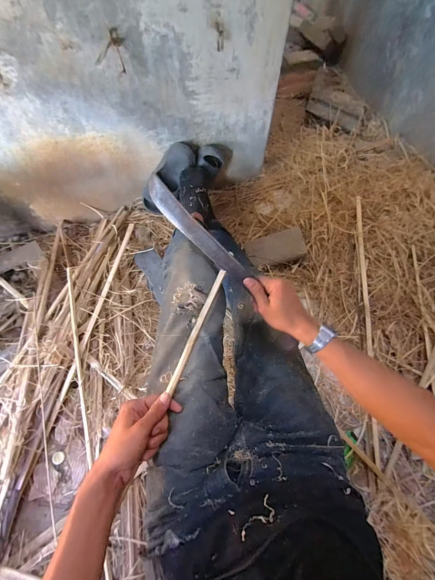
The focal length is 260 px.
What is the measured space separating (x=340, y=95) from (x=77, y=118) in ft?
4.064

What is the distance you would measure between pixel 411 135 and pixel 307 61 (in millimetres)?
668

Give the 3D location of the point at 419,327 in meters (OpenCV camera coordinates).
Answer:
(0.663, 0.123, 0.859)

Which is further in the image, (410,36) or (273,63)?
(410,36)

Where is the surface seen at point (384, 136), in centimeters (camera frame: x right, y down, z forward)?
(80.5, -74.2, 126.4)

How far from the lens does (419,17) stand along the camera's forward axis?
1.003 meters

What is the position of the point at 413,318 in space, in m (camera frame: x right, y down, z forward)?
(0.655, 0.095, 0.873)

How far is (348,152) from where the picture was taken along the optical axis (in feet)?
3.788

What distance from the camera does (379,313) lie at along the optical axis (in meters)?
0.870

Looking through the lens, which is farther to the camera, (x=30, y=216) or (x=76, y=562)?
(x=30, y=216)

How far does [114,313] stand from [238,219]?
0.590 meters

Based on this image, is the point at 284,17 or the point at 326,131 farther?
the point at 326,131

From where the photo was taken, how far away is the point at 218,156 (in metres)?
0.907

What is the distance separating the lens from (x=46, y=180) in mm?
877

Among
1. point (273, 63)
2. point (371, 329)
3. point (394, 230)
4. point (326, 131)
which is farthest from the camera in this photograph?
point (326, 131)

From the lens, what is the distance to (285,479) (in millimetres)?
390

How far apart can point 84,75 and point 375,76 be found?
1306 mm

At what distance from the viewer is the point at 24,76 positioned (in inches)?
24.47

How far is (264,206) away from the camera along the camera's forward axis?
43.46 inches

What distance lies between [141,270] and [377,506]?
0.982m

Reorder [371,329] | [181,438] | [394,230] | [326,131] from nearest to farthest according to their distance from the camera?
1. [181,438]
2. [371,329]
3. [394,230]
4. [326,131]

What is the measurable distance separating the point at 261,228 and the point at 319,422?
732 millimetres

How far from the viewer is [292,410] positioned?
0.481 metres
